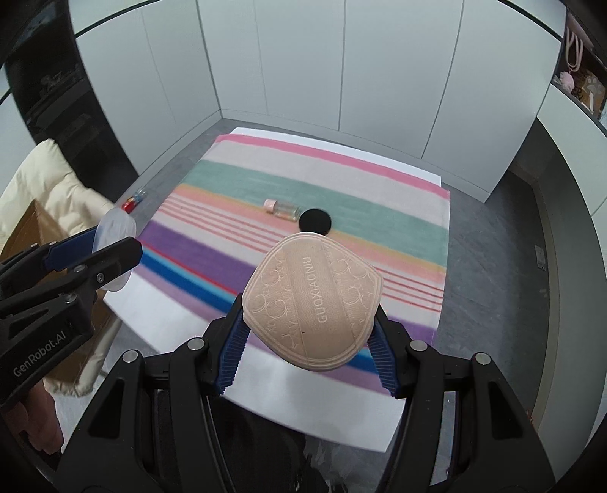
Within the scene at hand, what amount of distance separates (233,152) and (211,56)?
1.180m

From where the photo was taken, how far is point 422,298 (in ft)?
1.059

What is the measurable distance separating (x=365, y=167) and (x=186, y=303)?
0.435 meters

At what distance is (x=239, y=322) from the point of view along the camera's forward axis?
0.094m

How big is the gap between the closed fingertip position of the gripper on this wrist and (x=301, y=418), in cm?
22.8

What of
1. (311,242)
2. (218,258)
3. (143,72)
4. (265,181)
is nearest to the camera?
(311,242)

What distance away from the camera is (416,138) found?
0.981 m

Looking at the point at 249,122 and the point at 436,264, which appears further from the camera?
the point at 249,122

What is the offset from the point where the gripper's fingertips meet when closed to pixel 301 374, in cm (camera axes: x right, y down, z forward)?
(-0.5, 14.3, 14.5)

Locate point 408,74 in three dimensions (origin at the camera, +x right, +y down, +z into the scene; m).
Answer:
(0.444, -0.705, 0.743)

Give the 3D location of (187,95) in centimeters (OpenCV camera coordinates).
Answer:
(-72.9, -90.0, 112.5)

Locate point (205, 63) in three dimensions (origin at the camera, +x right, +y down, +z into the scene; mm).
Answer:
(-638, -1135, 1085)

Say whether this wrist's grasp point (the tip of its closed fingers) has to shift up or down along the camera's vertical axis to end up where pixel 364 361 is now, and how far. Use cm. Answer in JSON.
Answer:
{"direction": "down", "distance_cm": 12.9}

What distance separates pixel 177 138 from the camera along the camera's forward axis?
1.239 m

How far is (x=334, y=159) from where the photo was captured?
1.608ft

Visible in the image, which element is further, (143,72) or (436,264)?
(143,72)

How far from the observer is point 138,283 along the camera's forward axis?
34.5 cm

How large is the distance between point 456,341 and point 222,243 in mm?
859

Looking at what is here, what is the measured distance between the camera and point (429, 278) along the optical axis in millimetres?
339

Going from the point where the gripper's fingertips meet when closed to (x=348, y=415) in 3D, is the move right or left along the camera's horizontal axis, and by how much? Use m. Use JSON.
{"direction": "right", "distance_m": 0.057}

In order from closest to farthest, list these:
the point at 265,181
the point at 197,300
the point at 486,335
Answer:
the point at 197,300
the point at 265,181
the point at 486,335

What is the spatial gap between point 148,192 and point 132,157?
0.236 meters

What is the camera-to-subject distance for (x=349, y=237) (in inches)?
15.17

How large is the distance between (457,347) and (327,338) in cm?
88.3

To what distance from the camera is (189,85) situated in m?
1.089

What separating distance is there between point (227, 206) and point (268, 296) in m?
0.361

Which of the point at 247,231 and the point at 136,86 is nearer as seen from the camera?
the point at 247,231
